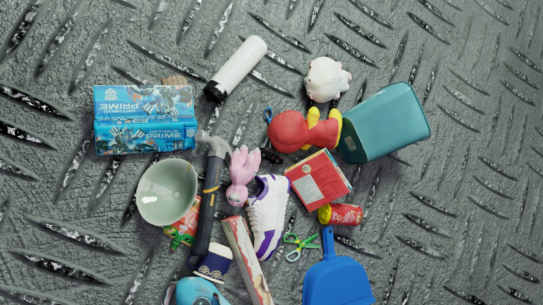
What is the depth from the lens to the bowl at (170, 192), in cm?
99.1
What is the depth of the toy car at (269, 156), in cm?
112.0
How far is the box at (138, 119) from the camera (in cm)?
96.7
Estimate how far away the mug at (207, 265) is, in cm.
101.3
